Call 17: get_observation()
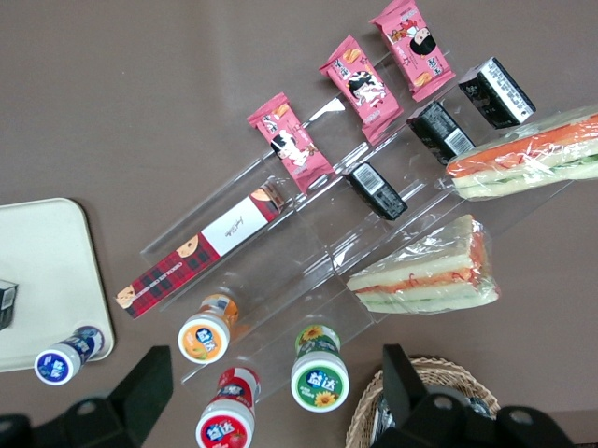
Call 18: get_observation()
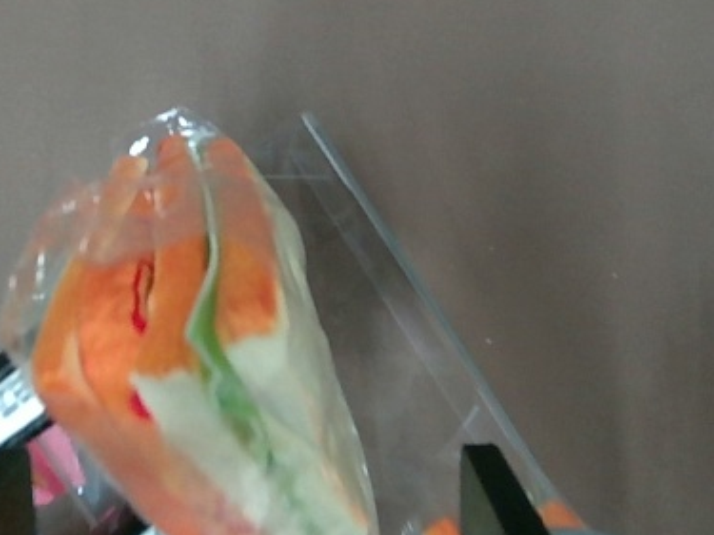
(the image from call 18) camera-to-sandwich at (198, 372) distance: 5.2 in
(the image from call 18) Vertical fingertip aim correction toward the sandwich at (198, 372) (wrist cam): up
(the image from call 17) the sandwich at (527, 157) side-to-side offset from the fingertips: 8.3 in to the right
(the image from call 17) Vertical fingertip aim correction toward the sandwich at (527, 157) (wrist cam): up
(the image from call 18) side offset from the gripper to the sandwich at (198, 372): 0.3 in to the left
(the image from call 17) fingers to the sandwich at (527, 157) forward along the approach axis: 7.0 in
